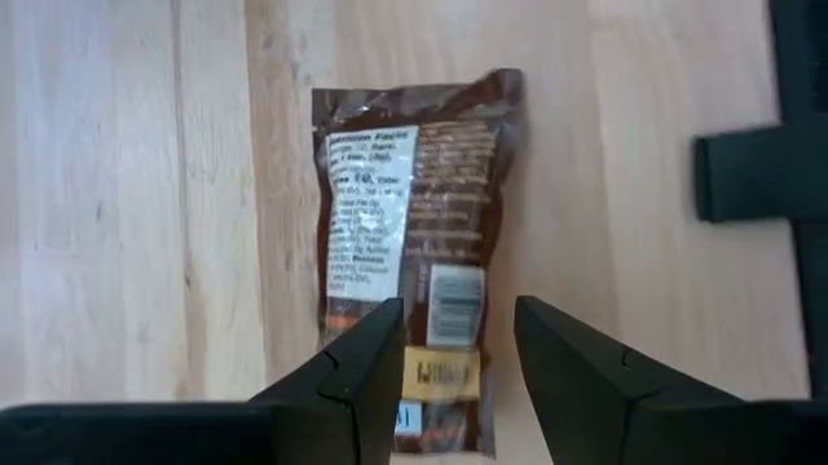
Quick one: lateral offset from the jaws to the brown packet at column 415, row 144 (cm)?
Should be 1.1cm to the left.
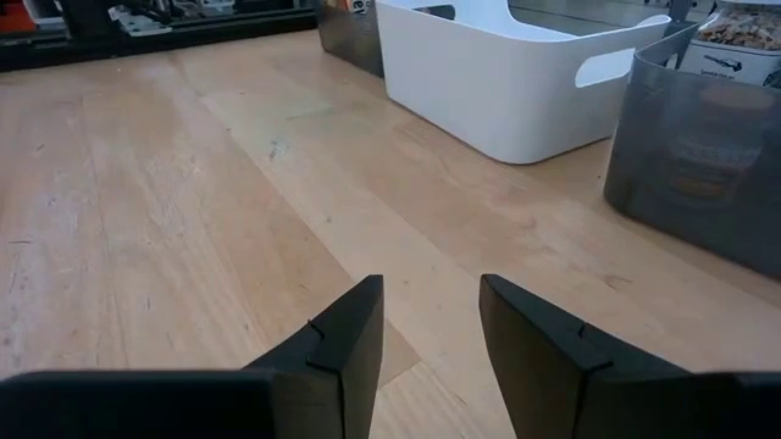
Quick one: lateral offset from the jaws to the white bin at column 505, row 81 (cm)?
Should be 5.9cm to the right.
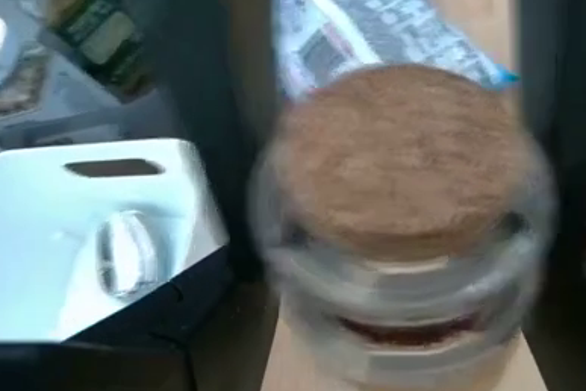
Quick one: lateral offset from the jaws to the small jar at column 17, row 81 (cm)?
Should be 18.3cm to the left.
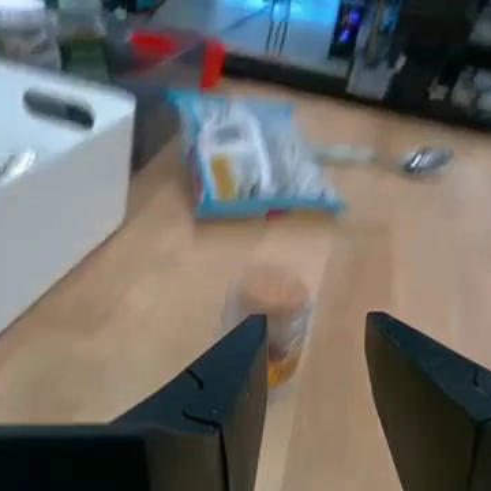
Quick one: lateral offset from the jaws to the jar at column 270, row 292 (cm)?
Should be 1.1cm to the left.
